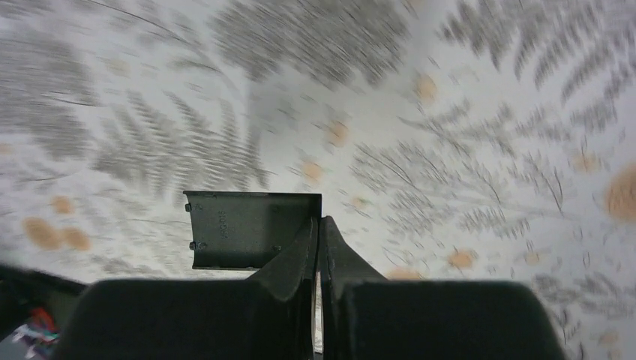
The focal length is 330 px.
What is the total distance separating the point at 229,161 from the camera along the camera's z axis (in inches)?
9.72

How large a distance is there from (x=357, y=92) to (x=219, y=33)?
0.096 meters

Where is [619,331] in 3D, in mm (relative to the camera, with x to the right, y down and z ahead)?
(230, 115, 249)

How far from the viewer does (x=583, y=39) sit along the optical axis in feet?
0.567

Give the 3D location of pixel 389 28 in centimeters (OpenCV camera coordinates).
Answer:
(4.0, -9.0, 18.8)

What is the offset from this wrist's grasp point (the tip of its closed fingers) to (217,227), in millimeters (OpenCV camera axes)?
(-47, 2, 1)

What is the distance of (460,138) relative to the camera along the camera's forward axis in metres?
0.208

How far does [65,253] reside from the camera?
1.089 feet

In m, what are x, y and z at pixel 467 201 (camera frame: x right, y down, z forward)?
(0.102, 0.012, 0.225)

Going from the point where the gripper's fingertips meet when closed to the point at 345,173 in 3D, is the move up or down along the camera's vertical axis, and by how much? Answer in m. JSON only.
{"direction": "up", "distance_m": 0.025}

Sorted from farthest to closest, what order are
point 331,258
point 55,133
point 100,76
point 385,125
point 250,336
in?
point 55,133 > point 100,76 > point 385,125 > point 331,258 > point 250,336

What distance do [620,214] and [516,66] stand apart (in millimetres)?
124

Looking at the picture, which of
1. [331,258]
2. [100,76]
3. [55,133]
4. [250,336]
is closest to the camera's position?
[250,336]

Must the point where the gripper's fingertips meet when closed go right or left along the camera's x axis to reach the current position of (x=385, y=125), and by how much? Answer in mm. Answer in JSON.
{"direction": "right", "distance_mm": 43}

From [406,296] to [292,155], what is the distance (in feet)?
0.678

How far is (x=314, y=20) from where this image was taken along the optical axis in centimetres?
19.3

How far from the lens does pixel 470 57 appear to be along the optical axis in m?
0.187

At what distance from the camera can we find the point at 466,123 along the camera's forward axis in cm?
20.3

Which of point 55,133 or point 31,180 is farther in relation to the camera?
point 31,180

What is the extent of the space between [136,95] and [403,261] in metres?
0.239

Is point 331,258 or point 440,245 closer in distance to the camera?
point 331,258

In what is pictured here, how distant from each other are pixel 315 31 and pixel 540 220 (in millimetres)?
196

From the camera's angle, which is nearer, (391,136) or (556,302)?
(391,136)

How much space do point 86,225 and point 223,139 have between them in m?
0.182

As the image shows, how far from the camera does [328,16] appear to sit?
0.191 m

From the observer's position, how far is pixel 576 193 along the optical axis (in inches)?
8.22

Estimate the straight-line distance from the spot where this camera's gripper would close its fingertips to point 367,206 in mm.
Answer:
99
